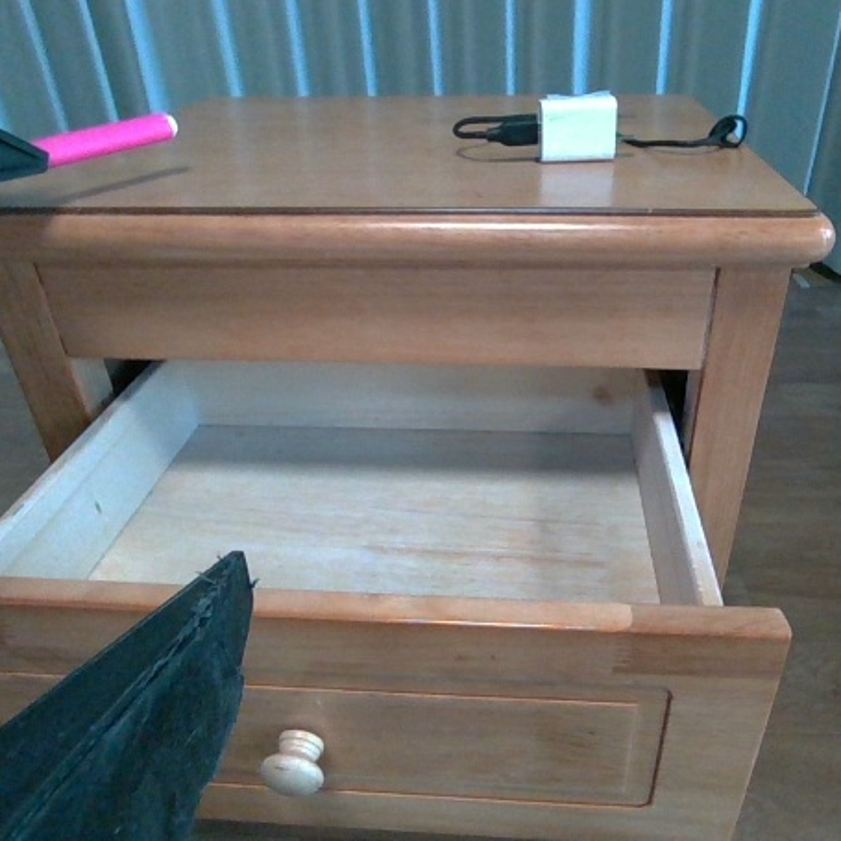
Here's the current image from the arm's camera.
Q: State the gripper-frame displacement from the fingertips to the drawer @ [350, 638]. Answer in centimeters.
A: Left by 5.4 cm / down by 13.2 cm / forward by 10.9 cm.
